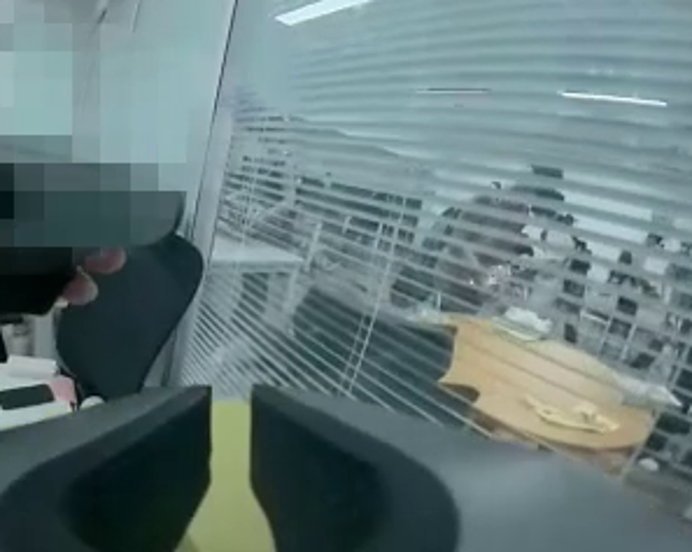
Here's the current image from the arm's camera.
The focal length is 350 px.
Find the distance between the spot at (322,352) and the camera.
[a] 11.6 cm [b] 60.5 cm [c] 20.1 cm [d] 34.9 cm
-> b
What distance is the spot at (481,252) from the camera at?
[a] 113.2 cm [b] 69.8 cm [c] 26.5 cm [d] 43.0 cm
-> d
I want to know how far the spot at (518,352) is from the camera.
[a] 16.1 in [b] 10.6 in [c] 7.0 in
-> a
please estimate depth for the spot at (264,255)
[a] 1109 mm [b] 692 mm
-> b
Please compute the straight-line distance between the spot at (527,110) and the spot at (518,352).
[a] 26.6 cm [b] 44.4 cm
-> a
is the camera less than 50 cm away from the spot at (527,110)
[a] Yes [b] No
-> a
